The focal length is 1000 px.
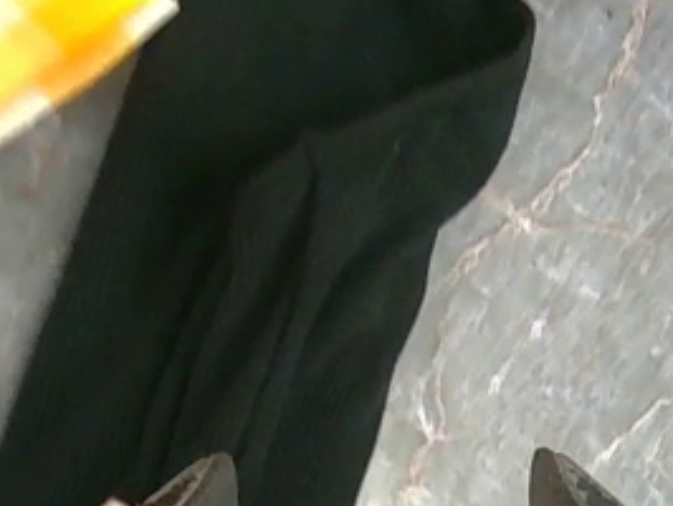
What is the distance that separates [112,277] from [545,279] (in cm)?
12.5

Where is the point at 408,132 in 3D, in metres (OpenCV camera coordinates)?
(0.019, -0.031, 0.261)

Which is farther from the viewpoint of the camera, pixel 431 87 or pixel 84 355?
pixel 431 87

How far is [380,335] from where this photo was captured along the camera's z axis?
0.818 feet

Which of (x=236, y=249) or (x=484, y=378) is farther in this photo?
(x=484, y=378)

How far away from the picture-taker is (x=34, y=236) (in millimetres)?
243

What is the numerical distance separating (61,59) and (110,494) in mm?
103

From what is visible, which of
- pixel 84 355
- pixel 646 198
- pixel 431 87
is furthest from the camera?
pixel 646 198

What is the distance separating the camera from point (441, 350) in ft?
0.894

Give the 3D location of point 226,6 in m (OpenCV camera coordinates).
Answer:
(-0.028, -0.062, 0.262)

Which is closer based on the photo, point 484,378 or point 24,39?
point 24,39

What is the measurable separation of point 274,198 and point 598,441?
0.121 meters

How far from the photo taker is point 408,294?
25.5cm

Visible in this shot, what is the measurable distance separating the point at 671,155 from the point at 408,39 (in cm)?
9.8

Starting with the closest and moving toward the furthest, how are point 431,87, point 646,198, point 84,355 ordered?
point 84,355 → point 431,87 → point 646,198

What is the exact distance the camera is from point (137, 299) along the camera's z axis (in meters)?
0.238

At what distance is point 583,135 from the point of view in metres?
0.305

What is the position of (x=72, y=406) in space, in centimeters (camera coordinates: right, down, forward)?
(-6.1, 3.5, 22.9)

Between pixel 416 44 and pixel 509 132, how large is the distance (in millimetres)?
36

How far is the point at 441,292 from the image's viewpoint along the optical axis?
27.6 centimetres

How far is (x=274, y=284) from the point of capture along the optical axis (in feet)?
0.781

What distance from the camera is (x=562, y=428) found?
0.280m

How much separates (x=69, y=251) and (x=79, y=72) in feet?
0.141
